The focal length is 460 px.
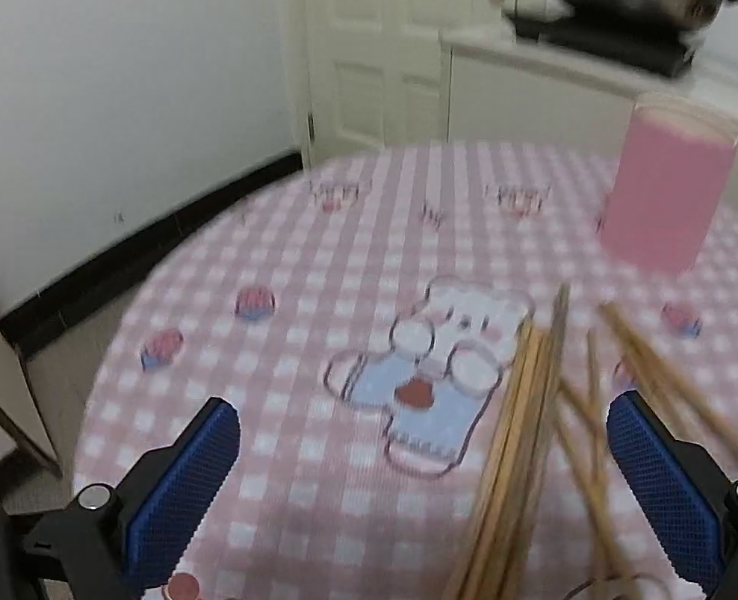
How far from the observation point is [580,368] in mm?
234

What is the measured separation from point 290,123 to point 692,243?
172.8 centimetres

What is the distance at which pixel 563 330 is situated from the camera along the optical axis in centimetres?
25.3

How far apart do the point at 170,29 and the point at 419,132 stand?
897mm

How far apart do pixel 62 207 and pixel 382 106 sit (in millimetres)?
1111

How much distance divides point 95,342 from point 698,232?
1.508 metres

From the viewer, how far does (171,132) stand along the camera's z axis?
1411mm

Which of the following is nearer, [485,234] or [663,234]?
[663,234]

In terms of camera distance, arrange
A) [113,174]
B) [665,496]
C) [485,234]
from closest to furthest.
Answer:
[665,496]
[485,234]
[113,174]

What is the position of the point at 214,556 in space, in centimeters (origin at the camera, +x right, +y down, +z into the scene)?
(-7.0, 11.2, 17.2)

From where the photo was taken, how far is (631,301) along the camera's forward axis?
26.9 centimetres

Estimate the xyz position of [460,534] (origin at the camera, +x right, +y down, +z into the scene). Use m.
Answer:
(0.036, 0.100, 0.175)

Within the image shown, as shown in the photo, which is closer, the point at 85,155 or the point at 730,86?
the point at 730,86

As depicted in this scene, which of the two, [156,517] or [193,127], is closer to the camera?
[156,517]

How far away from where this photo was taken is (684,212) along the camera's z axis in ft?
0.817

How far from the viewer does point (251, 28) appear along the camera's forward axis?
4.620 feet

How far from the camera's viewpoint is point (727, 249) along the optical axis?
0.300m

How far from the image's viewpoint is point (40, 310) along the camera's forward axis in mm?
1289

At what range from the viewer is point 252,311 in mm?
284

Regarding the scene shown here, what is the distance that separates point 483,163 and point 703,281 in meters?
0.230

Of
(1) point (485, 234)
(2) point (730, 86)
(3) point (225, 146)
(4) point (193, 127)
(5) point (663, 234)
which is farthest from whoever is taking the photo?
(3) point (225, 146)

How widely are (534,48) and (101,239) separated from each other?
1437mm

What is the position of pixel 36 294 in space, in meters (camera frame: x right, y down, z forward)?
(-1.134, 0.003, 1.272)
